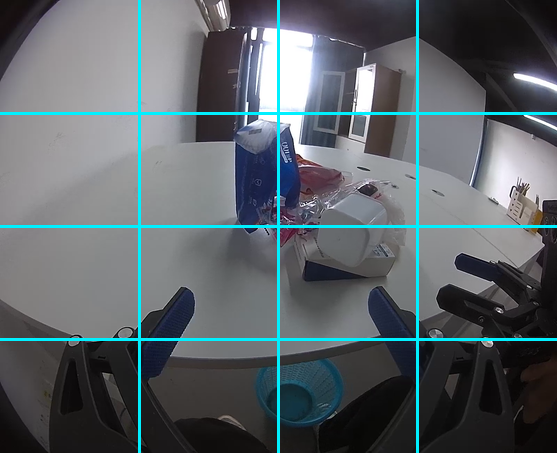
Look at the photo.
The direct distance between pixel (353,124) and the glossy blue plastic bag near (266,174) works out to 10 ft.
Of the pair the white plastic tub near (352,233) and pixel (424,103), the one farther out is pixel (424,103).
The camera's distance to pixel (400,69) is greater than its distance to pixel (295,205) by 5 ft.
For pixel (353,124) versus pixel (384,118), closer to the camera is pixel (384,118).
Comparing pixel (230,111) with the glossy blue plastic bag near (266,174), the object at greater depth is pixel (230,111).
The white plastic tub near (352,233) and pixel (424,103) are 9 ft apart.
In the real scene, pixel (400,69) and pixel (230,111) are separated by 7 ft, point to point.
